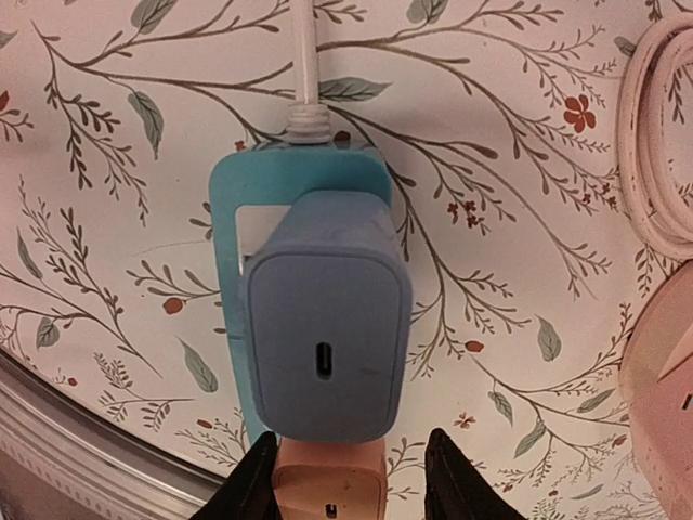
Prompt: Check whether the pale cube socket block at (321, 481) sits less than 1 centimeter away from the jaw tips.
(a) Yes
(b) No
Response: (b) No

